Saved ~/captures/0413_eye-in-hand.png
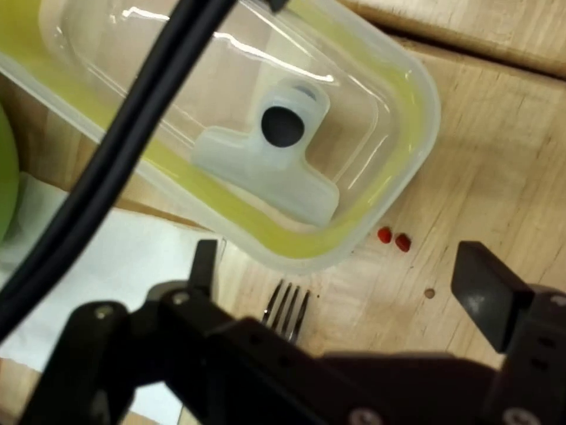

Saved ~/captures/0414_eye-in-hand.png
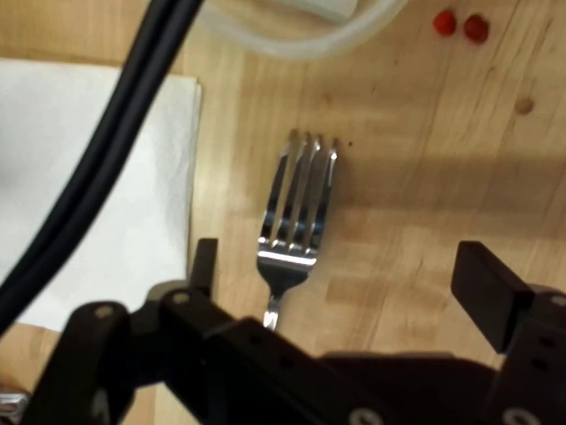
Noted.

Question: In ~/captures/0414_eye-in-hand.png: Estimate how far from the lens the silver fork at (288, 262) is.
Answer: 19.3 cm

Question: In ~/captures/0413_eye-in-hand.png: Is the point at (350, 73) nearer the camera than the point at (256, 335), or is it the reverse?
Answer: The point at (256, 335)

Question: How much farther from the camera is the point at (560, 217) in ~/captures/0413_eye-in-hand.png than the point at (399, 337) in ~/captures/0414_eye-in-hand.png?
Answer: 3.6 cm

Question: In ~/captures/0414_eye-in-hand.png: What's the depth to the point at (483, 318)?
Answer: 14.5 cm

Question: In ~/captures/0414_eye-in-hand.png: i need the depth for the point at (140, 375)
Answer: 11.1 cm

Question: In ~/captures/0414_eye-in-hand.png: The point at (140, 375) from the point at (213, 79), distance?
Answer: 12.3 cm

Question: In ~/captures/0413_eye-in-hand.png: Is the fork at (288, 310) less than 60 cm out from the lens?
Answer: Yep

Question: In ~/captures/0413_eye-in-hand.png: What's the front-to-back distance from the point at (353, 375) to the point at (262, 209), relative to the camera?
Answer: 18.0 cm

